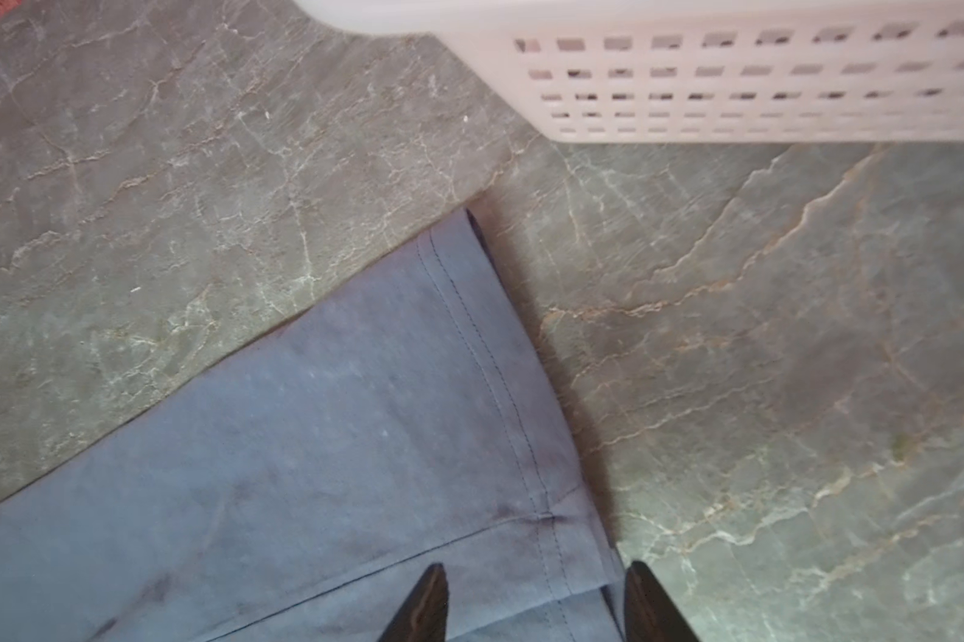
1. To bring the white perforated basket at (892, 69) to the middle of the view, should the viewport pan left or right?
right
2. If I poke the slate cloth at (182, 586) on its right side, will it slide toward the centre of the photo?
no
